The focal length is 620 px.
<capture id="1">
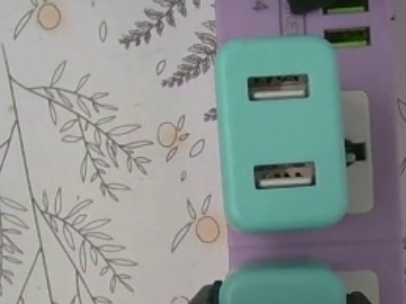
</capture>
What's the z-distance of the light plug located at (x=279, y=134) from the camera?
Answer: 131 millimeters
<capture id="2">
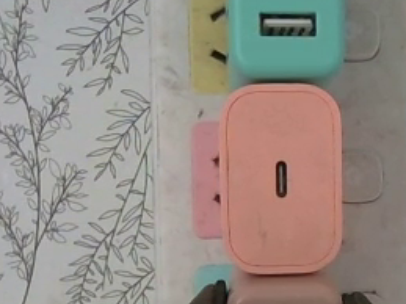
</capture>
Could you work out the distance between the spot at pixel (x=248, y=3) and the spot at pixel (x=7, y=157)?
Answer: 115 millimeters
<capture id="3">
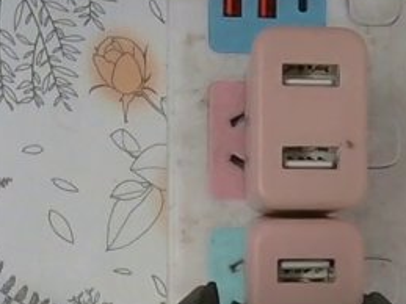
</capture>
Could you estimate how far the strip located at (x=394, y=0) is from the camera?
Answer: 181 millimeters
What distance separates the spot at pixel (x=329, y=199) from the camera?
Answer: 131 millimeters
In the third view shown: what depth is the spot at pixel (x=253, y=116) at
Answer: 136 millimeters
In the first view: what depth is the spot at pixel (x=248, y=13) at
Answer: 176 millimeters
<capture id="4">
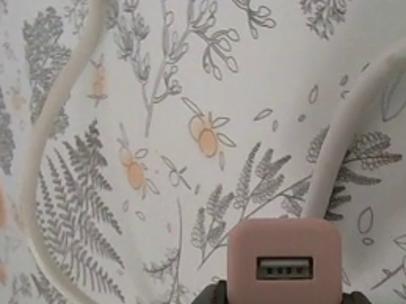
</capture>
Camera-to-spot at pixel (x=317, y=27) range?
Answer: 179 millimeters
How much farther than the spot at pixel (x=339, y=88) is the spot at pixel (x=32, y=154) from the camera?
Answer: 154 millimeters
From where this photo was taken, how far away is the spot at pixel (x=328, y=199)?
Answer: 185 millimeters
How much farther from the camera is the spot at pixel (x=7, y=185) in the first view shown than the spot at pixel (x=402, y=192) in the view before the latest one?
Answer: 43 millimeters
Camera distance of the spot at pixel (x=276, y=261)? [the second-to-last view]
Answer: 130 millimeters
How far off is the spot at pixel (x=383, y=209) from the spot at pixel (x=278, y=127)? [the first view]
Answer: 49 millimeters
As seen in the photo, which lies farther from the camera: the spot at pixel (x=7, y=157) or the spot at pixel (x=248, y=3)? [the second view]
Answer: the spot at pixel (x=7, y=157)
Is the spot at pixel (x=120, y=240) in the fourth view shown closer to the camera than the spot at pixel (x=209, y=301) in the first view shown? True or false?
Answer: false
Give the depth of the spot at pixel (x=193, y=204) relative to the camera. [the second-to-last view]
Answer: 178 millimeters
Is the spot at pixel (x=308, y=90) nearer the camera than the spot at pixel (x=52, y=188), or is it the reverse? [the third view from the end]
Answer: the spot at pixel (x=308, y=90)
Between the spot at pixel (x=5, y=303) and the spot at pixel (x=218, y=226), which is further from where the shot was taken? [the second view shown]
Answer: the spot at pixel (x=5, y=303)
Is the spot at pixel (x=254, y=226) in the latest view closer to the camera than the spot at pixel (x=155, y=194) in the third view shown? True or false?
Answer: true
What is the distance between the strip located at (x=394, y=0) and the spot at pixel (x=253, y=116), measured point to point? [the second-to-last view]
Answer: 74 millimeters
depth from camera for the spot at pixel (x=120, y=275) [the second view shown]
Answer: 211 millimeters
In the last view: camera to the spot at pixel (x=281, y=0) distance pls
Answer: 189 millimeters
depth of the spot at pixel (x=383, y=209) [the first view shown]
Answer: 161 millimeters
